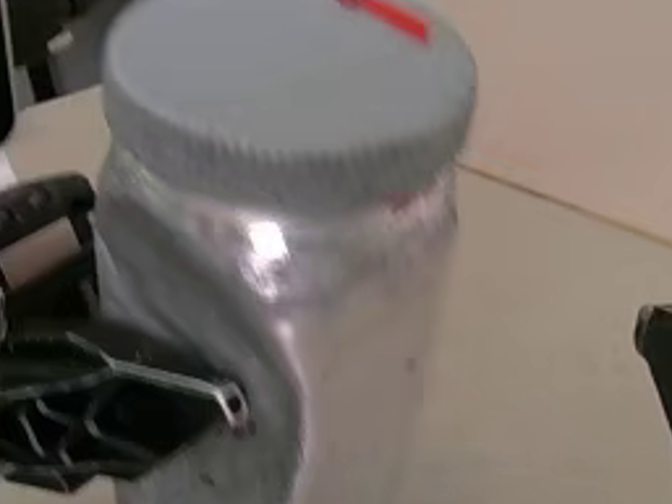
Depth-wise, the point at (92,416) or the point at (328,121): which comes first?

the point at (328,121)

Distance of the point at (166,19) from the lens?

about 17.8 centimeters

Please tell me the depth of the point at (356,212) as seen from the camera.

about 15.0 centimeters

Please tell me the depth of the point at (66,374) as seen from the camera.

about 17.4 centimeters

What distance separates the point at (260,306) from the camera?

about 15.6 centimeters

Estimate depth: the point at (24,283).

about 19.6 centimeters

